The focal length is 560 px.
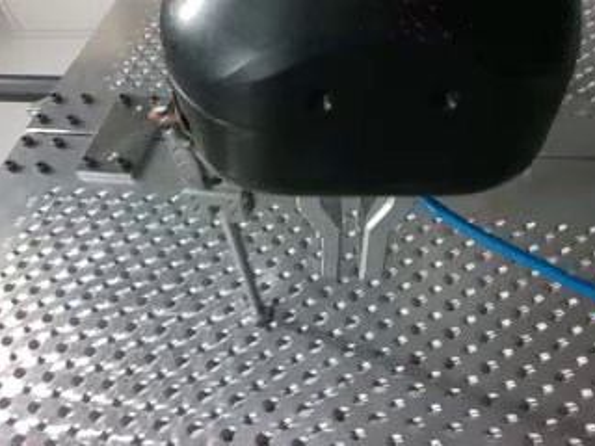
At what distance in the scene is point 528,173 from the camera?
0.414 meters

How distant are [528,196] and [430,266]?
96 mm

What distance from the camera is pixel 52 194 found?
0.457m

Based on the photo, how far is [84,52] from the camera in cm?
58.6

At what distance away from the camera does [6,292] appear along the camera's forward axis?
39.6 centimetres

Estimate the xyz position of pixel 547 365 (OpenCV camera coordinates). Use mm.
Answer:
(142, 81, 317)

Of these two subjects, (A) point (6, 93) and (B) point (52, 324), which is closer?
(B) point (52, 324)

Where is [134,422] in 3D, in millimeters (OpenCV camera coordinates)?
(-93, 115, 324)

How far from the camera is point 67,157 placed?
483 millimetres

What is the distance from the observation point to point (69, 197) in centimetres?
45.1

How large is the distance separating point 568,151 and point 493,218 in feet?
0.297

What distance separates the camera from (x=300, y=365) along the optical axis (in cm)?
33.5

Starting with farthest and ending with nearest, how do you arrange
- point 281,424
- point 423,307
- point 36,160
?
1. point 36,160
2. point 423,307
3. point 281,424

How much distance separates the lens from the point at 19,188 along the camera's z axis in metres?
0.465

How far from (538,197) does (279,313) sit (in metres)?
0.200

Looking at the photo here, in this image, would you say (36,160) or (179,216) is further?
(36,160)

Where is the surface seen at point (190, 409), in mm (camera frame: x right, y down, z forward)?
(-62, 108, 326)

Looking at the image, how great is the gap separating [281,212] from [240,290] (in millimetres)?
72

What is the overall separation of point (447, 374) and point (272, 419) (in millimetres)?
103

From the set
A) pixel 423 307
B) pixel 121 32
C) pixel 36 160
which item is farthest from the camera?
pixel 121 32

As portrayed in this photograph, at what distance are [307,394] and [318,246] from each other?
0.356 ft

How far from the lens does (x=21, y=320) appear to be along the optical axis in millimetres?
380

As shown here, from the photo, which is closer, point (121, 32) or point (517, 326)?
point (517, 326)
